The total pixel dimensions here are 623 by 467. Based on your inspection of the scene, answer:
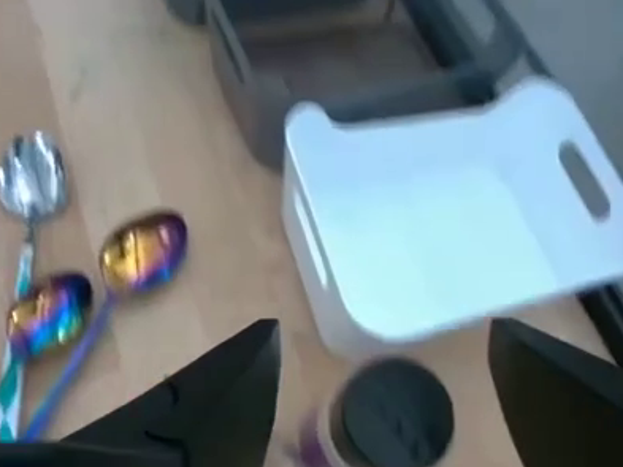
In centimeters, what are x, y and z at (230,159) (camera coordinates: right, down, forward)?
(-5.5, -5.1, 35.4)

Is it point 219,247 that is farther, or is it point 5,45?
point 5,45

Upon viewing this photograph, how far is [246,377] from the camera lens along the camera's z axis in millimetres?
79

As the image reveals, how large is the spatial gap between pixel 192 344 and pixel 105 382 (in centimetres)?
4.9

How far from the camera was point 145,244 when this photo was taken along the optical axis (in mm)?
300

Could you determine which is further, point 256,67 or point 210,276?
point 256,67

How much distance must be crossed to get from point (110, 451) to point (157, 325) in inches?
10.29

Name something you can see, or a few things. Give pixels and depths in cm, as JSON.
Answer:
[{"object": "white bin", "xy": [460, 214], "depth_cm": 36.0}, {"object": "small dark-lidded jar", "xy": [397, 415], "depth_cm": 18.3}]

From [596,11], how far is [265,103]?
226.1 cm

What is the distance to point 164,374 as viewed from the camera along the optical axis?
281mm

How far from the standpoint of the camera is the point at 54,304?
0.898ft

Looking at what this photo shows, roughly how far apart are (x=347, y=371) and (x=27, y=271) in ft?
0.62

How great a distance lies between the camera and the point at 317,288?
289 millimetres

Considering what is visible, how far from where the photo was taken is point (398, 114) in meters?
0.33

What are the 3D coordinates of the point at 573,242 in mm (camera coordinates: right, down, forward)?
(173, 6, 330)

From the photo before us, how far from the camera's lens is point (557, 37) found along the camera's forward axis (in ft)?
6.24

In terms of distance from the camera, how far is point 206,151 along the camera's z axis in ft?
1.16
